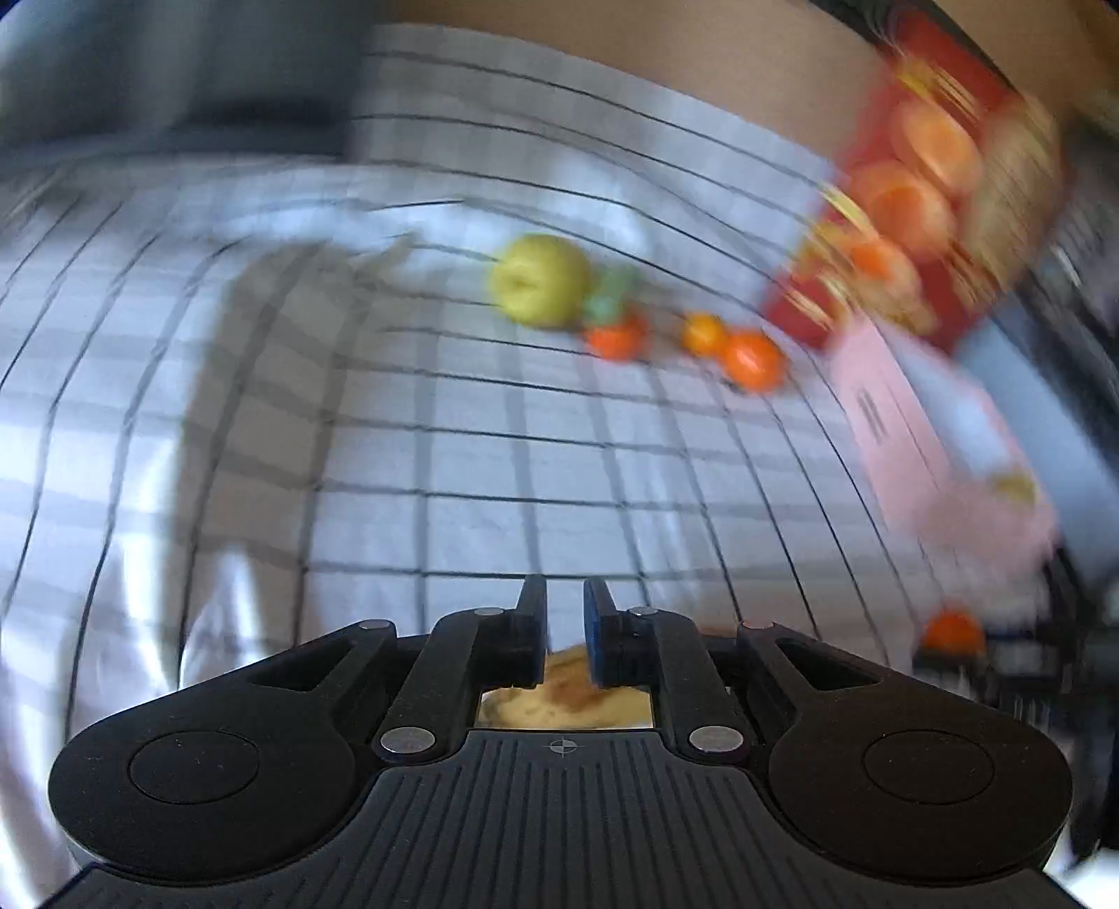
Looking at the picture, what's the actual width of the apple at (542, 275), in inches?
2.2 in
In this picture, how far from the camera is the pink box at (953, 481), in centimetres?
26.2 cm
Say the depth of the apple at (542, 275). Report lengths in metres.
0.286 m
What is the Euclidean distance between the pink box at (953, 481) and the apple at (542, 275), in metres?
0.285 m
